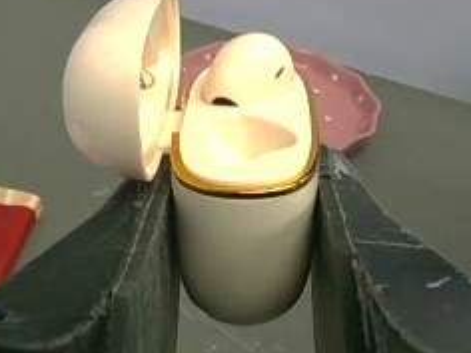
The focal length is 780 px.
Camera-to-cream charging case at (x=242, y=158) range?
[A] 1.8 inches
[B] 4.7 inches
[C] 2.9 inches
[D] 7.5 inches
[B] 4.7 inches
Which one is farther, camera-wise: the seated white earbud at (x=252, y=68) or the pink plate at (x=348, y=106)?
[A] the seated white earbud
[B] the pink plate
[B] the pink plate
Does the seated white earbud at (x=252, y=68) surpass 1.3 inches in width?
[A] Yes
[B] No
[B] No
